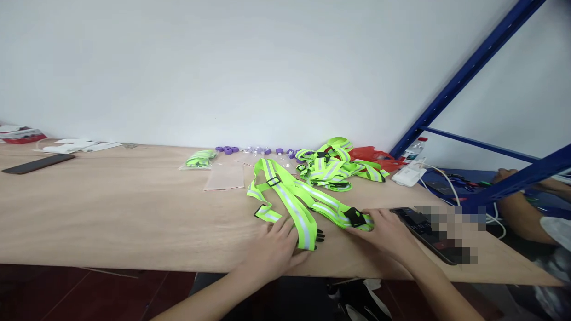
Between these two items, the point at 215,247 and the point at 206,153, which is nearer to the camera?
the point at 215,247

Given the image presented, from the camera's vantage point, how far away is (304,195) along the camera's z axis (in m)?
0.46

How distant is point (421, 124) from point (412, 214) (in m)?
0.53

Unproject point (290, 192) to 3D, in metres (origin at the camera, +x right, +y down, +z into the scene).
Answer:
(0.012, 0.138, 0.464)

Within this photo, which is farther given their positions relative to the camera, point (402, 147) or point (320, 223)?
point (402, 147)

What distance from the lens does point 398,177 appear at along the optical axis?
0.65m

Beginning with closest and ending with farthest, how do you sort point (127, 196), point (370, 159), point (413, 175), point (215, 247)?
point (215, 247) < point (127, 196) < point (413, 175) < point (370, 159)

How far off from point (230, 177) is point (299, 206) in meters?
0.28

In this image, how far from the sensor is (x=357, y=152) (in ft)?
2.44

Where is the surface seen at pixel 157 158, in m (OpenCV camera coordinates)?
(-0.562, -0.009, 0.573)

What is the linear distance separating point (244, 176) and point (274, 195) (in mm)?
155

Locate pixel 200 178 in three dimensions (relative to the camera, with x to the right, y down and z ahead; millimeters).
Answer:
(-310, 85, 490)

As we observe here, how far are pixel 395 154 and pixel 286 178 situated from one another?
26.31 inches

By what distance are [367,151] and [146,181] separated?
95.4 centimetres

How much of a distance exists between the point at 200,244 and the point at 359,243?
14.97 inches

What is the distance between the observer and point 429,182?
0.74m

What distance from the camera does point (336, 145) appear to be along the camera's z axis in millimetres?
655

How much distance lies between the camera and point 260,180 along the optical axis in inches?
21.48

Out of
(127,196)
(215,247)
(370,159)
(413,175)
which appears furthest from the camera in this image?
(370,159)

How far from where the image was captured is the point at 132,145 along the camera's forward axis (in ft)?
2.17

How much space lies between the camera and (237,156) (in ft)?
2.17

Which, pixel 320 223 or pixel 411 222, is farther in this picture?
pixel 411 222

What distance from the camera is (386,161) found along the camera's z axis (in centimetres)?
70.2
